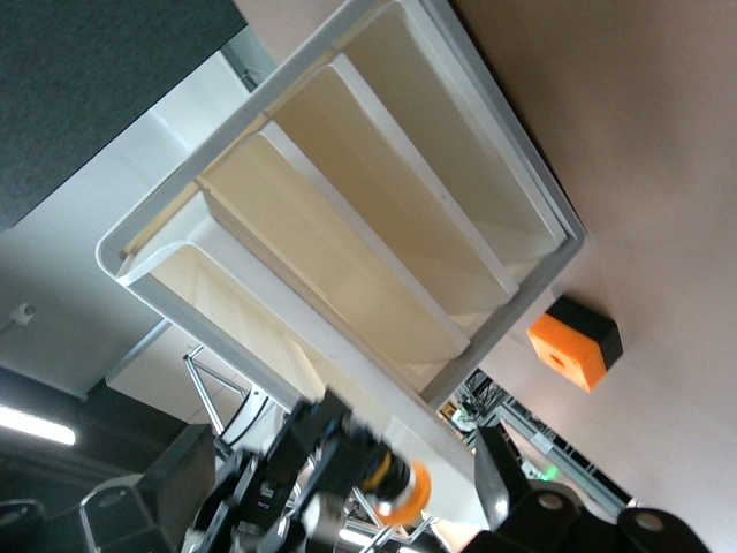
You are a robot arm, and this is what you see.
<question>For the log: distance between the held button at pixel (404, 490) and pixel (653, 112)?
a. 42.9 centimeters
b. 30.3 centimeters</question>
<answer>b. 30.3 centimeters</answer>
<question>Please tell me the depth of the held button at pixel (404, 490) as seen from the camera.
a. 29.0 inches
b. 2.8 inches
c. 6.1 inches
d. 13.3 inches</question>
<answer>d. 13.3 inches</answer>
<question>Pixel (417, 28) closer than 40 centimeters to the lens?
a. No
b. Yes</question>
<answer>b. Yes</answer>
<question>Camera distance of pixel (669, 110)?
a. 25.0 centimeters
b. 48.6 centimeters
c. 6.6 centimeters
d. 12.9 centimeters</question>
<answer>a. 25.0 centimeters</answer>
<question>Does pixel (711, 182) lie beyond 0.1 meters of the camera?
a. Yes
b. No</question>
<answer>a. Yes</answer>
